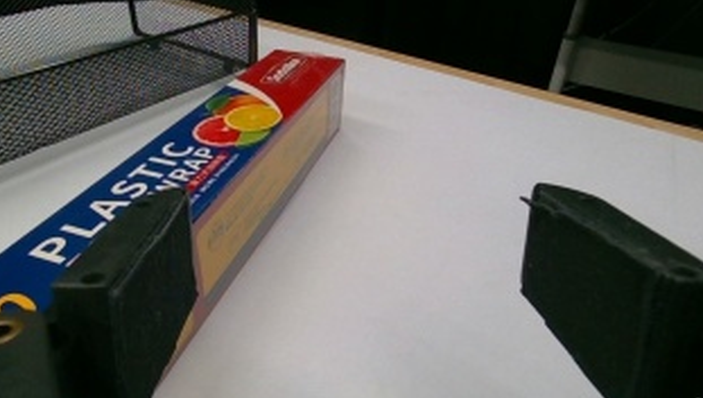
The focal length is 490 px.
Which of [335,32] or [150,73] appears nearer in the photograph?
[150,73]

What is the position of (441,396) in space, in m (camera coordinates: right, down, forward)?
(0.034, 0.075, 0.192)

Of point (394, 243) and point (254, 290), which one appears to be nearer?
point (254, 290)

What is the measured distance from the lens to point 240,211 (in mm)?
215

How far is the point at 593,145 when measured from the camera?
1.203ft

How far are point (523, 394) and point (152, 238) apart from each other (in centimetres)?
16.8

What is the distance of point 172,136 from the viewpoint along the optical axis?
226 mm

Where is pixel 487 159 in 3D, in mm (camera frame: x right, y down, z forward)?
(92, -27, 341)

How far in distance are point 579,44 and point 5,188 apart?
167.9cm

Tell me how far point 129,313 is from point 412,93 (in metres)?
0.380

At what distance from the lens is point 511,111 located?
0.403 m

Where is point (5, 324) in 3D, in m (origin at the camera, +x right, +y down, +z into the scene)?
(-0.045, 0.016, 0.061)

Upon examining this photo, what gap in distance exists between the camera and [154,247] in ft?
0.252

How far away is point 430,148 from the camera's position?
1.137ft

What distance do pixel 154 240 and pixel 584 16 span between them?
5.650 ft

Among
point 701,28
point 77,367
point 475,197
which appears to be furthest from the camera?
point 701,28

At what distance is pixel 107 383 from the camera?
0.218ft

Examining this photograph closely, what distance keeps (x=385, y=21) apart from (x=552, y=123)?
1.542m

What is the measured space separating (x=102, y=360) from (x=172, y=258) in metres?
0.023

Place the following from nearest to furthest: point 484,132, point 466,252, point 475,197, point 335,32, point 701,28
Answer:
point 466,252 → point 475,197 → point 484,132 → point 701,28 → point 335,32

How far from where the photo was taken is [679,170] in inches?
13.62

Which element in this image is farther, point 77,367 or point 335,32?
point 335,32

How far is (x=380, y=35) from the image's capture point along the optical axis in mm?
1849
